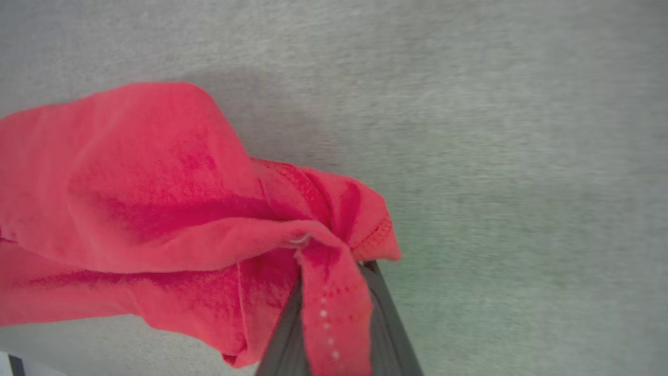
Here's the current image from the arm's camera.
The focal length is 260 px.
The additional distance from the camera to pixel (116,44), beyond pixel (567,214), is 3.7 centimetres.
The distance from the camera to pixel (489,158) comes out to 12.4 centimetres.
The 3D distance between pixel (116,44) and pixel (63,21) comes to 5.8 centimetres.
